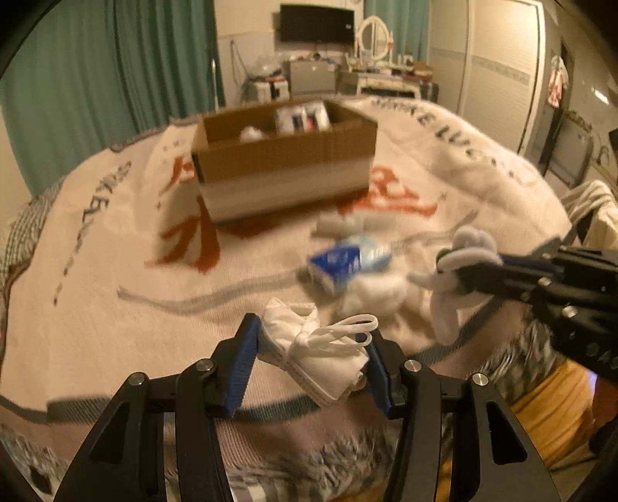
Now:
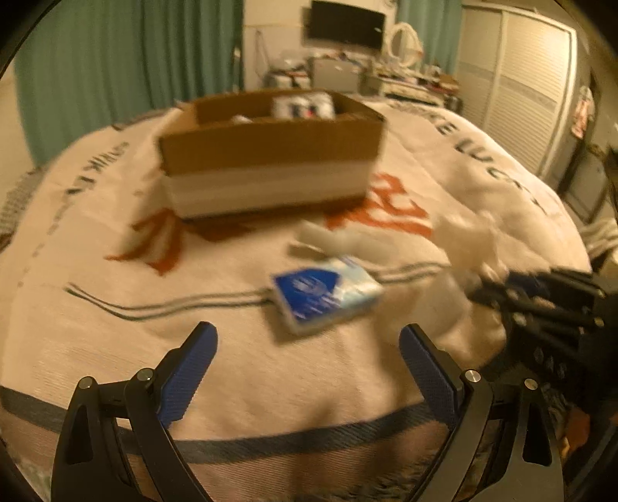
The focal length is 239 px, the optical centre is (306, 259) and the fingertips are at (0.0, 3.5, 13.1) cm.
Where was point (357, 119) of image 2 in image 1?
[356, 127]
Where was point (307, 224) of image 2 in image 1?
[323, 215]
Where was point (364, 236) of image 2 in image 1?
[371, 219]
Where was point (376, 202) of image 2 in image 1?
[376, 191]
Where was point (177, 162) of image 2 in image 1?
[208, 175]
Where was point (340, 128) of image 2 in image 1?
[343, 135]
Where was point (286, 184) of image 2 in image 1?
[303, 184]
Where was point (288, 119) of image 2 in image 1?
[293, 130]
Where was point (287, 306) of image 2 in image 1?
[326, 275]
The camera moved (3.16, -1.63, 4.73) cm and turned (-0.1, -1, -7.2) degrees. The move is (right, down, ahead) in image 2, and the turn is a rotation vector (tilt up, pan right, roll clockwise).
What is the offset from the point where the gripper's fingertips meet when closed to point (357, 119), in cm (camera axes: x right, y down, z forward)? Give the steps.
Same point in image 1: (356, 127)
Lens distortion: too large to triangulate
Depth ≈ 18.4 cm
Right of the camera ≈ 4.5 cm
Down from the camera ≈ -12.5 cm
Offset = (right, down, depth) - fingertips = (4.5, -12.5, 18.4) - (0.0, 3.5, 13.1) = (4.5, -16.0, 5.3) cm
Would closing now pinch that exact spot? no
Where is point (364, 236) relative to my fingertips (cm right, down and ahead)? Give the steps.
Same point in image 1: (371, 219)
Lens distortion: too large to triangulate
Depth ≈ 22.7 cm
Right of the camera = (x - centre x) · depth / focal length = (364 - 306) · 22.7 / 239 = 5.5 cm
Down from the camera = (y - centre y) · depth / focal length = (236 - 259) · 22.7 / 239 = -2.2 cm
Offset = (right, down, depth) - fingertips = (5.5, -2.2, 22.7) - (0.0, 3.5, 13.1) = (5.5, -5.7, 9.6) cm
Would closing now pinch that exact spot? no
